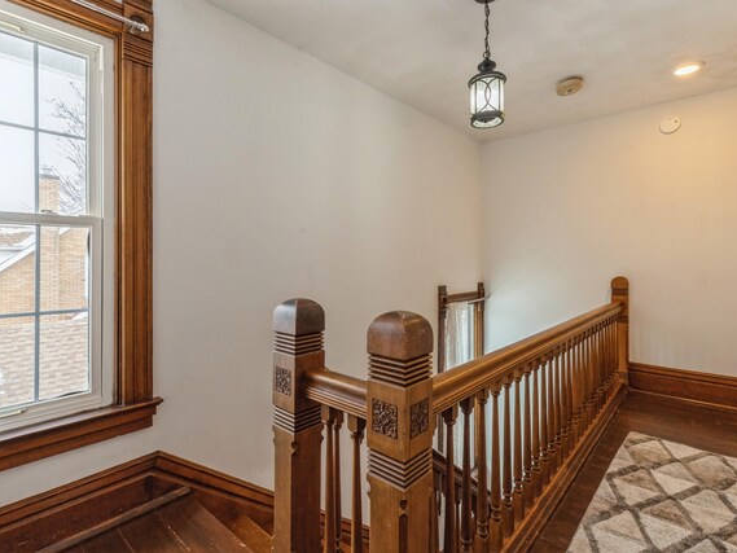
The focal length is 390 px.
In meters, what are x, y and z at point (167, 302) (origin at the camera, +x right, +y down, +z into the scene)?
(-0.97, 0.13, 1.89)

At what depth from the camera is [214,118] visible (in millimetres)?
2063

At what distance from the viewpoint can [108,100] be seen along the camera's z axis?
5.66 feet

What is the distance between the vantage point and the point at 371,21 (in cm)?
222

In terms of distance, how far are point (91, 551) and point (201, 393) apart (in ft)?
2.33

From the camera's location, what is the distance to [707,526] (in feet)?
5.52

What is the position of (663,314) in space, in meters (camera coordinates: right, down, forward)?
(2.57, 0.33, 3.38)

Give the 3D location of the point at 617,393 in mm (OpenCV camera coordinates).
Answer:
(2061, 966, 3224)

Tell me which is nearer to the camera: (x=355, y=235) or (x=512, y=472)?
(x=512, y=472)

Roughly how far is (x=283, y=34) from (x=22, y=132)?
4.77ft

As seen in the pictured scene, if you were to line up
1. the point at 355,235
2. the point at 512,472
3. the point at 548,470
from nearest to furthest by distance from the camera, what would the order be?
1. the point at 512,472
2. the point at 548,470
3. the point at 355,235

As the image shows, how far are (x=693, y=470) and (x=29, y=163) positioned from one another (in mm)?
3525

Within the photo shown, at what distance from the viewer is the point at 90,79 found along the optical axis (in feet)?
5.64

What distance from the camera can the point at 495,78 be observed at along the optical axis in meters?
2.01

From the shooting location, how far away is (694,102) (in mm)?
3184

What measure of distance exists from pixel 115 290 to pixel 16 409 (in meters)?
0.56

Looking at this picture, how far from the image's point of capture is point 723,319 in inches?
123

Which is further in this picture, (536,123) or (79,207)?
(536,123)

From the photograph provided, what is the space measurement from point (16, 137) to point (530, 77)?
3.04 m

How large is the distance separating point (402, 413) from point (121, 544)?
1.50 metres

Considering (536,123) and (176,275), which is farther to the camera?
(536,123)

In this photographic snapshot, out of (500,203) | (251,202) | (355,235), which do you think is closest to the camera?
(251,202)

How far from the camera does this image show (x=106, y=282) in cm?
174
